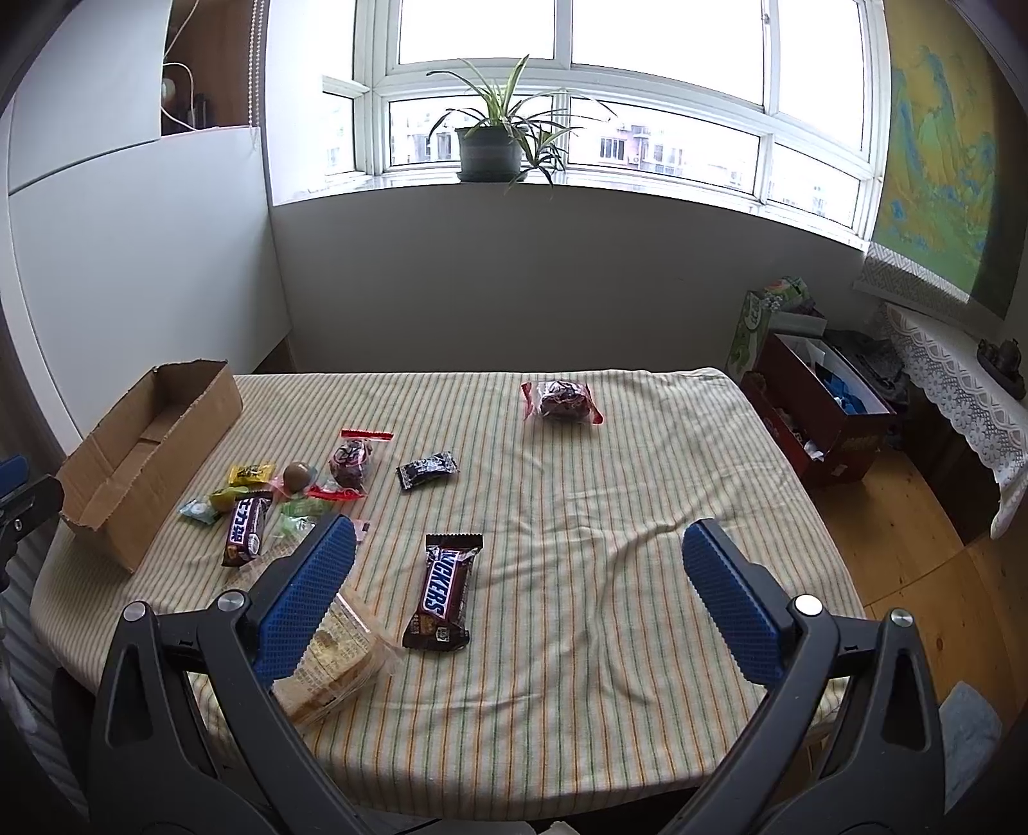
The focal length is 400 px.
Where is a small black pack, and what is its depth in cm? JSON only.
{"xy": [428, 469], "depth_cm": 32.2}
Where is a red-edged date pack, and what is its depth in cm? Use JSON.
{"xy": [352, 463], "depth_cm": 30.0}
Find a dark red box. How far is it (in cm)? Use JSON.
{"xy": [829, 412], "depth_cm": 54.3}
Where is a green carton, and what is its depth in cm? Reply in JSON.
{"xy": [765, 322], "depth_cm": 73.9}
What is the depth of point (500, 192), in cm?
69.3
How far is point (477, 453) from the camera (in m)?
0.354
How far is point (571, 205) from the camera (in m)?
0.708
